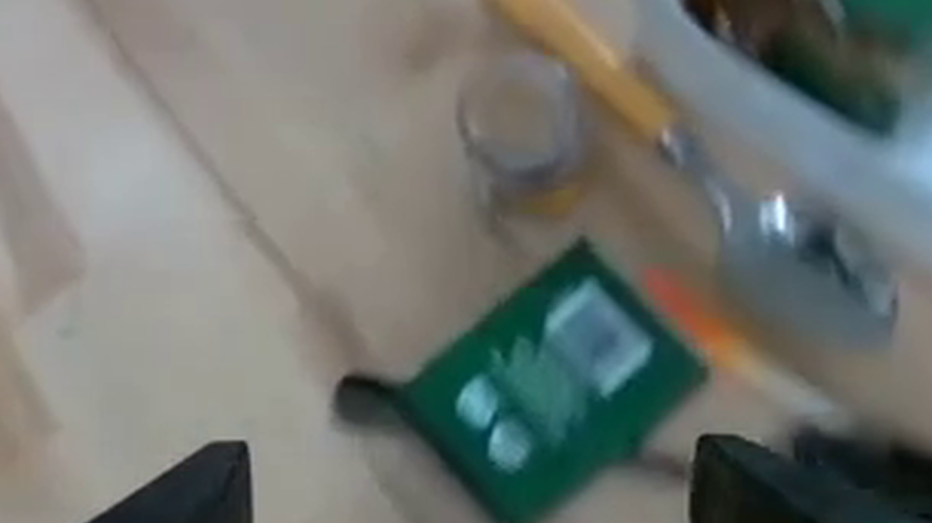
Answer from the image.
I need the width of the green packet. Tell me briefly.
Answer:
Looks like 7.7 cm.
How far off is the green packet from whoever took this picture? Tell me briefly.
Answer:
Looks like 30.1 cm.
